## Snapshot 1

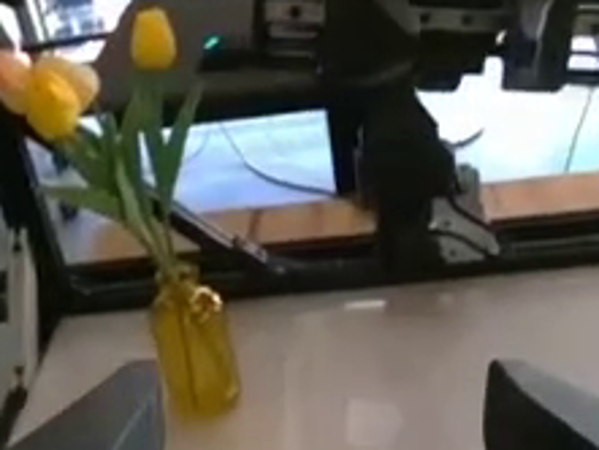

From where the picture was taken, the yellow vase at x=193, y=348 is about 70.5 cm away.
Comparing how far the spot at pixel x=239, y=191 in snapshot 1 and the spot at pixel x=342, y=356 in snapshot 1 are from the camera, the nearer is the spot at pixel x=342, y=356 in snapshot 1.
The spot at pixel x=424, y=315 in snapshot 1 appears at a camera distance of 81.8 cm.
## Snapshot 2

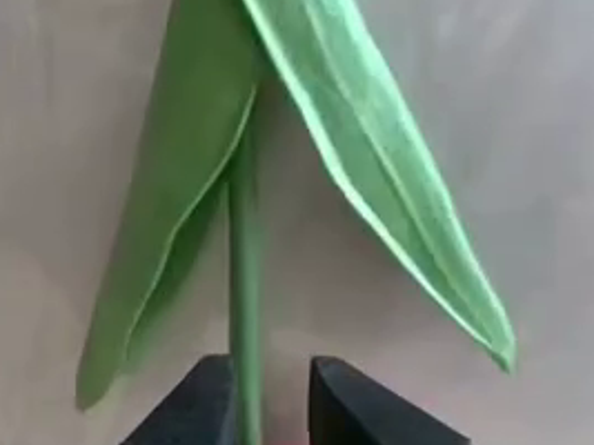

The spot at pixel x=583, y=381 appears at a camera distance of 12.9 cm.
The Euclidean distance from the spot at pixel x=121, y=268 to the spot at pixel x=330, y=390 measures 4.9 cm.
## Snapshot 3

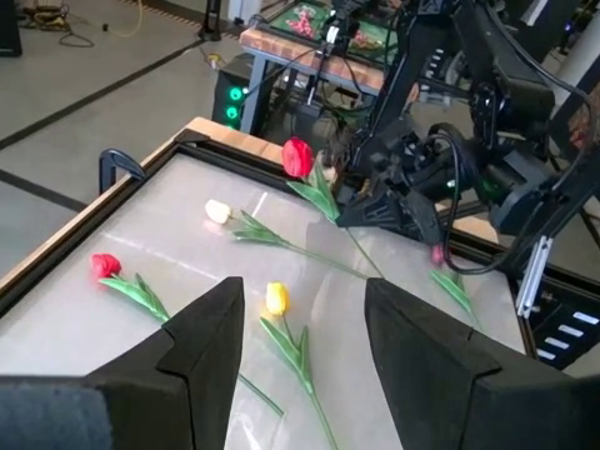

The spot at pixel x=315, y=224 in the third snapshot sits 79.0 cm from the camera.
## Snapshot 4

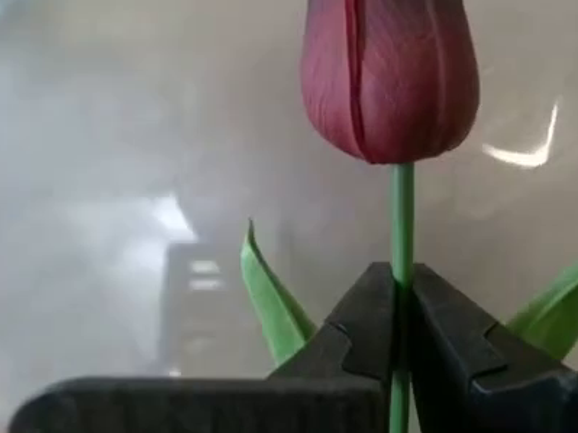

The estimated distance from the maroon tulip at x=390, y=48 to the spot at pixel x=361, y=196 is 5.5 cm.
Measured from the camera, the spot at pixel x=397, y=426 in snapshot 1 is 69.9 cm away.
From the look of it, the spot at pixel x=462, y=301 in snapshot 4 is 8.0 cm from the camera.
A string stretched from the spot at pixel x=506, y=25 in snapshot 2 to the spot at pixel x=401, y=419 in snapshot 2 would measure 6.6 cm.
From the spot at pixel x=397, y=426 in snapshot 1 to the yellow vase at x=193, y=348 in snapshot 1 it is 17.4 cm.
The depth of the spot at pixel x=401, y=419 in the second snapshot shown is 8.2 cm.
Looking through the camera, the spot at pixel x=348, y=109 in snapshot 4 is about 8.1 cm away.
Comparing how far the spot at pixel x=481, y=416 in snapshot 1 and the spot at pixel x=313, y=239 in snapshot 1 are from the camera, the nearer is the spot at pixel x=481, y=416 in snapshot 1.
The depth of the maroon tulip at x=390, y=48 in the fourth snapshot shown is 7.7 cm.
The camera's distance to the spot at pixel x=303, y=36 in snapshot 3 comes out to 182.7 cm.
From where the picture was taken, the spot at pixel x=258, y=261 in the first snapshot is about 86.2 cm away.
